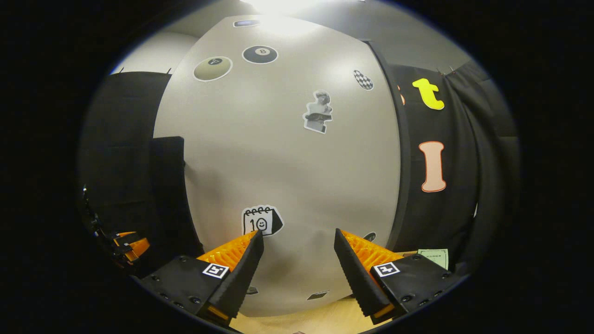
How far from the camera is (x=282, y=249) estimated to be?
0.497ft

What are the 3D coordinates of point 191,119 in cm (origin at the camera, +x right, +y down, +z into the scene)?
(-10.5, -5.7, 11.2)

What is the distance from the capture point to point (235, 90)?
0.127m

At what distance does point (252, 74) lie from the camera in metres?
0.132

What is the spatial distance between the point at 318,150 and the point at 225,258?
0.492ft

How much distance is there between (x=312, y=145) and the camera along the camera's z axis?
0.163 metres

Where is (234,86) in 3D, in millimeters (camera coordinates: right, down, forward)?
(-69, -103, 126)

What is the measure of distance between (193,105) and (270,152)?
0.103 meters

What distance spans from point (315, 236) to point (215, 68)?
0.262 metres

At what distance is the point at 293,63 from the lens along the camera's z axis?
5.87 inches

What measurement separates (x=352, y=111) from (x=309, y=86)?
2.91 inches

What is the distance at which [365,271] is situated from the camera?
6.4 centimetres

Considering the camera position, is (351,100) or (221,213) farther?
(351,100)

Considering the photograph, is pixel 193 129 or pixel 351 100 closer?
pixel 193 129

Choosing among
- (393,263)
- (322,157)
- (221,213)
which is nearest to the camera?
(393,263)

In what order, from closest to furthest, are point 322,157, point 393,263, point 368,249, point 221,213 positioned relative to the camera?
1. point 393,263
2. point 368,249
3. point 221,213
4. point 322,157

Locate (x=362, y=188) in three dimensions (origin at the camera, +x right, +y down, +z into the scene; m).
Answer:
(0.093, 0.029, 0.198)

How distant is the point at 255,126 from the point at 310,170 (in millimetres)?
79

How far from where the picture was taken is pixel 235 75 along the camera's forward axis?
0.411 ft

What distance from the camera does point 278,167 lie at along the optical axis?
0.489ft

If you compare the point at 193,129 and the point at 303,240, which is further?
the point at 303,240

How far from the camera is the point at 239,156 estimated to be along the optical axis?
0.441ft

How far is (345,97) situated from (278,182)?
0.161 m
